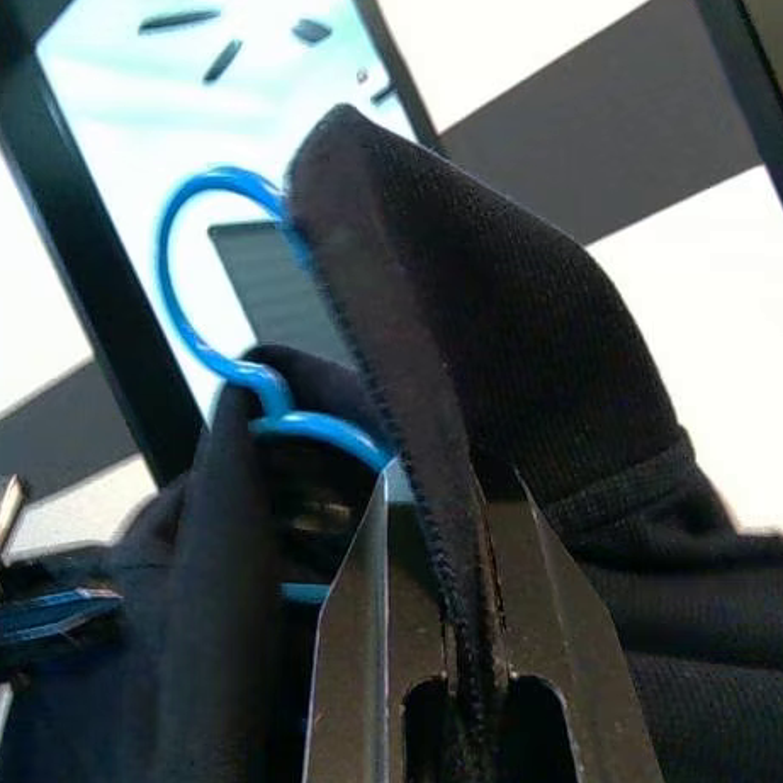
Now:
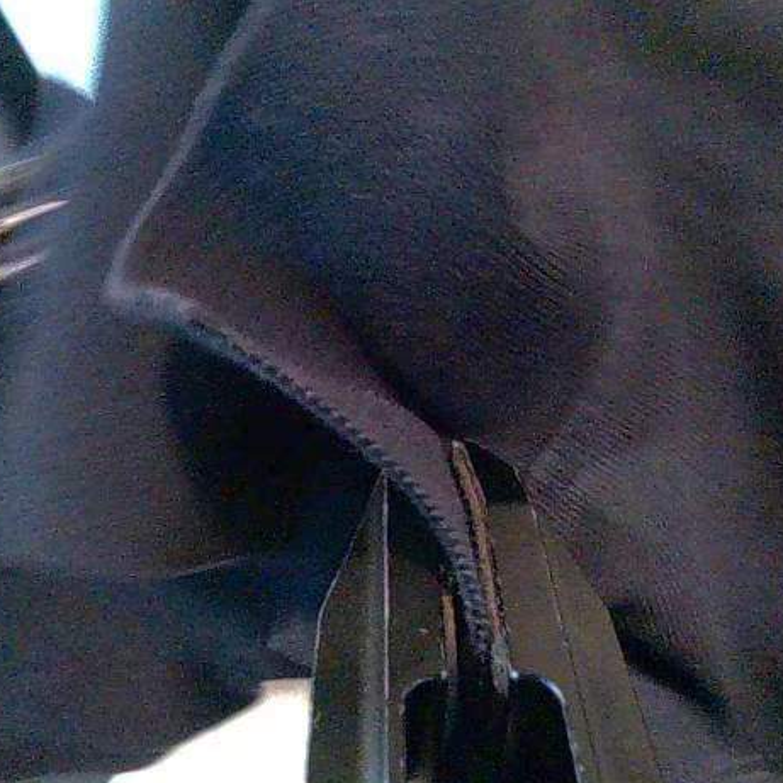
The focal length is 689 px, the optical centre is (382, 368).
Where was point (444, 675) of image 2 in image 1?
on the gripper
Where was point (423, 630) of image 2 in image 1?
on the gripper
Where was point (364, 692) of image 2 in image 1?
on the gripper
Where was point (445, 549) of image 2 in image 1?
on the gripper
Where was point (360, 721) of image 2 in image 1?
on the gripper
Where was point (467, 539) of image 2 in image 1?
on the gripper
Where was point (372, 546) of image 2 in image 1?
on the gripper
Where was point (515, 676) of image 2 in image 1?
on the gripper
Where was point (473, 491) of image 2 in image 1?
on the gripper
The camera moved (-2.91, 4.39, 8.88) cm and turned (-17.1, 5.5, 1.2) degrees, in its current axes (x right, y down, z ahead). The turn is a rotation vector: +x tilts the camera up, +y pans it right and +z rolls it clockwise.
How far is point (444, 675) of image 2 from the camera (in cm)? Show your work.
In image 1: it moves with the camera, so can't triangulate
Estimated depth ~ 6.3 cm
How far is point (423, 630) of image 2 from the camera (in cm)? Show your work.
In image 1: it moves with the camera, so can't triangulate
Estimated depth ~ 6.6 cm
